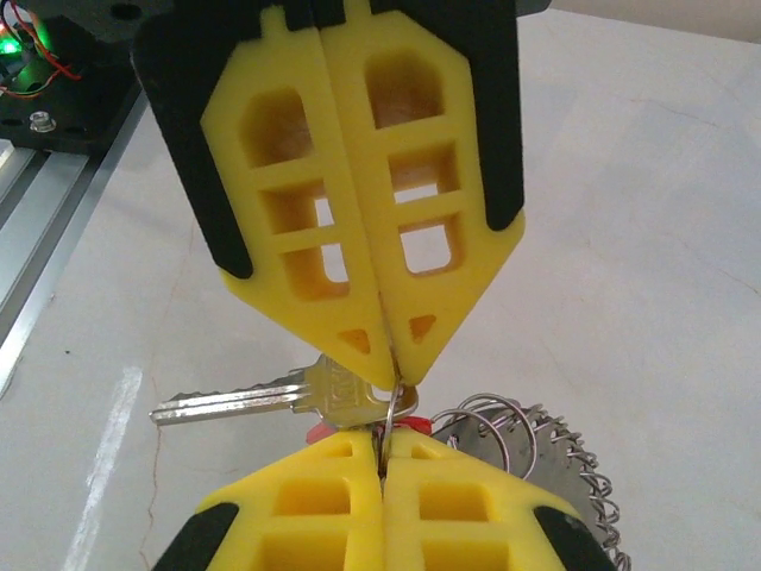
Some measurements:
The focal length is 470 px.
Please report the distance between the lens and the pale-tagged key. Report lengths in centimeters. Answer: 9.1
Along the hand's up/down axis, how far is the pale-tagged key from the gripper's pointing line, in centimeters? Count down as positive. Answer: -1.3
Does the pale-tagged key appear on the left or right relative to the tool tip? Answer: left
